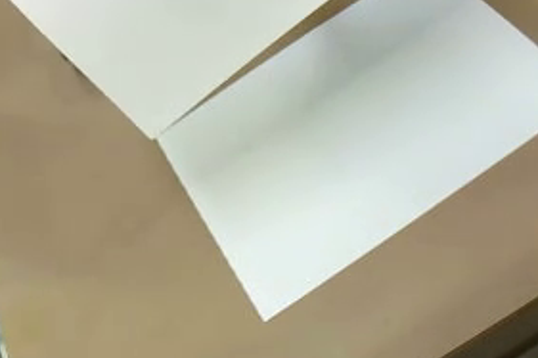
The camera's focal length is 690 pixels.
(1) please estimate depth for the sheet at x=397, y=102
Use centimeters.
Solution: It's roughly 53cm from the lens.
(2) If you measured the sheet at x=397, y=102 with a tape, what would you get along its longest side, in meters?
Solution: Approximately 0.29m.
